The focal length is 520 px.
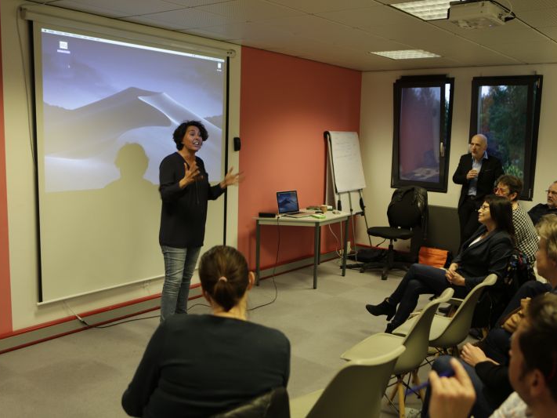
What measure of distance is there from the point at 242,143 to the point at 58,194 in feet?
6.94

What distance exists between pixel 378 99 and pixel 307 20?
11.2ft

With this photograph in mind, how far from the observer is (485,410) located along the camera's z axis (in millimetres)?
2126

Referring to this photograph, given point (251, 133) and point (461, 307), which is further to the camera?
point (251, 133)

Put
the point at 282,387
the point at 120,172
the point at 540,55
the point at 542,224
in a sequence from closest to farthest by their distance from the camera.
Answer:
the point at 282,387, the point at 542,224, the point at 120,172, the point at 540,55

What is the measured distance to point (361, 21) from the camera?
396cm

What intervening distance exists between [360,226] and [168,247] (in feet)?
13.5

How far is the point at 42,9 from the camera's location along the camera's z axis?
3695mm

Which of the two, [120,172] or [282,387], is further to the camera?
[120,172]

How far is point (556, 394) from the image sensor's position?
1.10 metres

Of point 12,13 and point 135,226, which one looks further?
point 135,226

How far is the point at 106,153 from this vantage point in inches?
166

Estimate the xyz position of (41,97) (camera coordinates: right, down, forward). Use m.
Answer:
(-1.69, -0.79, 3.76)

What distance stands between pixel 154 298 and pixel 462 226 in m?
3.51

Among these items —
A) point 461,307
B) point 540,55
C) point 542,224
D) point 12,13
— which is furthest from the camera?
point 540,55

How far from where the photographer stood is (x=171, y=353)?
156 centimetres

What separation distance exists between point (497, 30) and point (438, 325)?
2.41 meters

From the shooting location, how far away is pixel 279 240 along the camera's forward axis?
6.15 meters

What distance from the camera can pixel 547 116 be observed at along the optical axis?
19.4 feet

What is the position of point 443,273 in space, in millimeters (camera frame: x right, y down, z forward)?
(1214, 472, 3808)

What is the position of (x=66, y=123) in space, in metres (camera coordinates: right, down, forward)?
(-1.58, -0.64, 3.94)

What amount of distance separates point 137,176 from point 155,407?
10.3 ft

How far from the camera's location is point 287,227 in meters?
6.28
